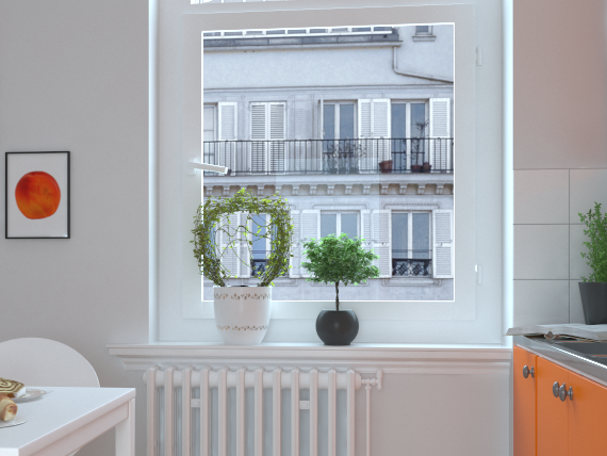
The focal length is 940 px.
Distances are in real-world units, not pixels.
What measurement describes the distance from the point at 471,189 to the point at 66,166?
1491 millimetres

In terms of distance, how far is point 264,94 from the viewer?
3597 mm

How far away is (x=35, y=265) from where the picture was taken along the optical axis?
11.3 feet

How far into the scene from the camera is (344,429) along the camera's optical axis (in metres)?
3.35

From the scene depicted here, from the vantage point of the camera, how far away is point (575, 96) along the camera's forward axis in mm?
3281

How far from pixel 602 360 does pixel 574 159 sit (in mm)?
1253

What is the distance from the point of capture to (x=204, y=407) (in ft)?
10.7

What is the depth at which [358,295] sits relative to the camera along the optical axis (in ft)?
11.6

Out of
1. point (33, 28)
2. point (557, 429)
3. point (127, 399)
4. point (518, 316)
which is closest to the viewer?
point (127, 399)

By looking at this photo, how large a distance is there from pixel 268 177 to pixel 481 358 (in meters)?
1.03

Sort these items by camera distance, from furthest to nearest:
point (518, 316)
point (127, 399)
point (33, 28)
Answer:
point (33, 28) > point (518, 316) > point (127, 399)

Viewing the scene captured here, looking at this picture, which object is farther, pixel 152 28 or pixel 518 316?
pixel 152 28

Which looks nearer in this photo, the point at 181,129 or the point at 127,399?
the point at 127,399

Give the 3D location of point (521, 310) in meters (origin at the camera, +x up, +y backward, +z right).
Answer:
(-0.28, -3.25, 0.74)

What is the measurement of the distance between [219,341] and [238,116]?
855 millimetres

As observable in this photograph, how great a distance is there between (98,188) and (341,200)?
903 millimetres

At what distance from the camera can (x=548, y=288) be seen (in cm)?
325

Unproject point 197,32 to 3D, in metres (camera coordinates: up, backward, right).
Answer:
(0.74, -3.61, -0.41)

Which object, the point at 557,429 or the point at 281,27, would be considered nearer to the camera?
the point at 557,429

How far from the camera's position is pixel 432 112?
3556 mm

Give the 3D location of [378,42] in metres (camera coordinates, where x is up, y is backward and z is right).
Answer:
(0.69, -3.58, 0.28)

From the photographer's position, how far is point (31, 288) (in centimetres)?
344

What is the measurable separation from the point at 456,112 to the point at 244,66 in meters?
0.81
